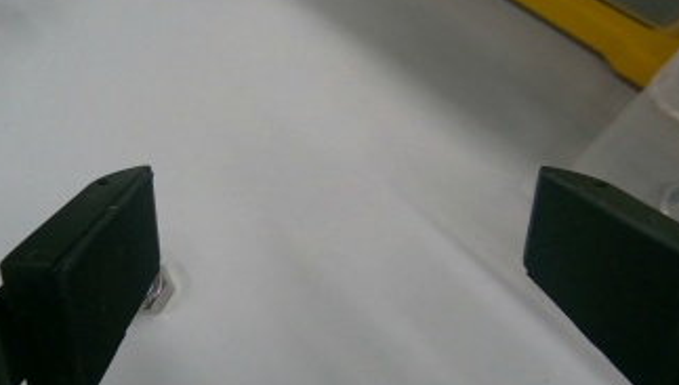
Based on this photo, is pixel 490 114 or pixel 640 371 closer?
pixel 640 371

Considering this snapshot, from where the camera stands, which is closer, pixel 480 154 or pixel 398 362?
pixel 398 362

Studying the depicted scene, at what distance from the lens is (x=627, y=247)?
77mm

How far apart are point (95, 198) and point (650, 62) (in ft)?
0.755

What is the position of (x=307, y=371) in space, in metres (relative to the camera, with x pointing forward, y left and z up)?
(0.180, 0.013, -0.069)

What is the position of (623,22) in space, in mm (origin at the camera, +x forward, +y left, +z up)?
(217, -129, 78)

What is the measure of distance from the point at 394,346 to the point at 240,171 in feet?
0.334

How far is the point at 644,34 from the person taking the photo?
0.213 metres

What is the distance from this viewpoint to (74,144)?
0.716 feet

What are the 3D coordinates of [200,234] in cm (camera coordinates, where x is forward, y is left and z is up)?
(20.1, 6.2, -1.9)

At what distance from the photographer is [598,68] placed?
0.779 feet

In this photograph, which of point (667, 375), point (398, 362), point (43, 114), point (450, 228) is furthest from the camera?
point (43, 114)

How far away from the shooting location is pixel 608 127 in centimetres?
22.5

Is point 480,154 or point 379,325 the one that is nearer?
point 379,325

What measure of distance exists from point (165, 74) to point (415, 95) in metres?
0.133

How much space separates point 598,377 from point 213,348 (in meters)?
0.145

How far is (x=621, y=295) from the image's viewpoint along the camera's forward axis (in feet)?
0.258

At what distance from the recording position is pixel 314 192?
0.210 m

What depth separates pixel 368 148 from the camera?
219mm

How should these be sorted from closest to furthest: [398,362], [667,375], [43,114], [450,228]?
[667,375]
[398,362]
[450,228]
[43,114]

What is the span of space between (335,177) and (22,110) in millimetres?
171

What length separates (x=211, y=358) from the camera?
0.593ft
